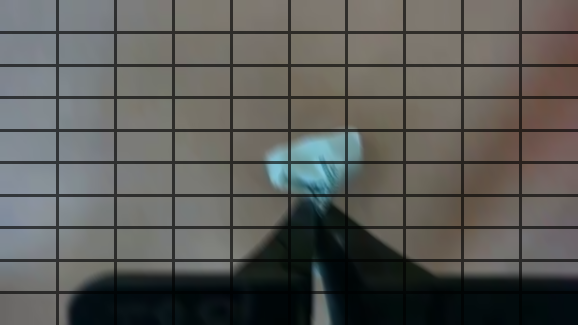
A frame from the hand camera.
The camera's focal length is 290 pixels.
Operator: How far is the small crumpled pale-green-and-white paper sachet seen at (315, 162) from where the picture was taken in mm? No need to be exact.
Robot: By my estimate, the small crumpled pale-green-and-white paper sachet seen at (315, 162) is 101 mm from the camera.
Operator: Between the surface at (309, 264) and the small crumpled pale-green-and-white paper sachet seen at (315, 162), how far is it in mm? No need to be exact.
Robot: Between the small crumpled pale-green-and-white paper sachet seen at (315, 162) and the surface at (309, 264), the distance is 45 mm.
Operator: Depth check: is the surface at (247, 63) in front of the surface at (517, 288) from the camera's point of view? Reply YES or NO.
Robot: NO
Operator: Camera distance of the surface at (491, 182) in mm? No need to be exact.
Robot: From the viewpoint of this photo, the surface at (491, 182) is 120 mm away.
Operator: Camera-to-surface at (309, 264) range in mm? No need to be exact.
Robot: From where the picture was taken, the surface at (309, 264) is about 63 mm away.
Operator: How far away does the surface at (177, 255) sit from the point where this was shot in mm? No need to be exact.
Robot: The estimated depth of the surface at (177, 255) from the camera is 118 mm.
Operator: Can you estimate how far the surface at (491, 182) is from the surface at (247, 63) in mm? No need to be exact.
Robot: The estimated distance from the surface at (491, 182) to the surface at (247, 63) is 109 mm.
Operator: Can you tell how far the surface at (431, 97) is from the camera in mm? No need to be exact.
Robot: The surface at (431, 97) lies at roughly 103 mm from the camera.
